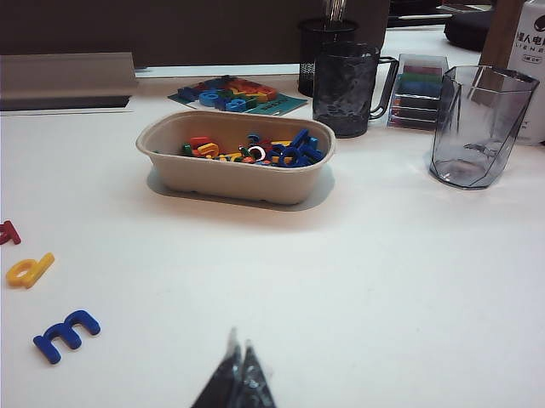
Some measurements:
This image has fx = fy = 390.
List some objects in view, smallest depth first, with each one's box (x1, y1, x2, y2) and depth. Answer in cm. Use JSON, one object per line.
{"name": "blue letter m", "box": [33, 310, 100, 364], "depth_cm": 24.3}
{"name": "yellow plastic letter", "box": [6, 252, 54, 288], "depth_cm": 29.1}
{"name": "red plastic letter", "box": [0, 220, 21, 245], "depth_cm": 32.4}
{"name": "clear glass cup", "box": [430, 65, 539, 189], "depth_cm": 34.1}
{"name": "beige plastic bowl", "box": [136, 110, 336, 205], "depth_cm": 40.4}
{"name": "dark glass mug", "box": [313, 41, 399, 138], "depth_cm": 43.8}
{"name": "black mesh pen holder", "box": [298, 18, 359, 97], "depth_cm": 55.9}

